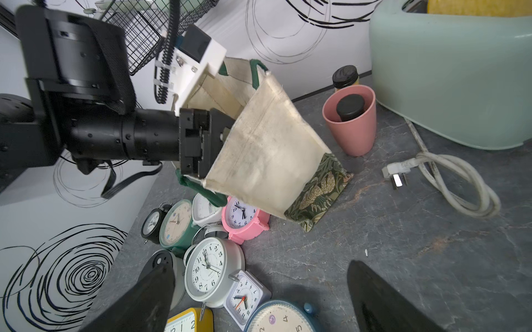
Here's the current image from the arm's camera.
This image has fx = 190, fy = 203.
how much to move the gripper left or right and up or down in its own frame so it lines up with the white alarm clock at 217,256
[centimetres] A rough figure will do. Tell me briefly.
The gripper should go 9 cm left and 22 cm down.

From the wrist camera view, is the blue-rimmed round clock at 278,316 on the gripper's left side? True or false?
False

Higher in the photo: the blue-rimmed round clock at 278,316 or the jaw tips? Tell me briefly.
In the photo, the jaw tips appear higher than the blue-rimmed round clock at 278,316.

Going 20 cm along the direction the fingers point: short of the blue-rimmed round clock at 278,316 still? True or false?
False

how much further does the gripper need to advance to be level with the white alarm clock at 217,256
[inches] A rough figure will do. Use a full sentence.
The along-axis distance from the fingertips to the white alarm clock at 217,256 works out to 7 in.

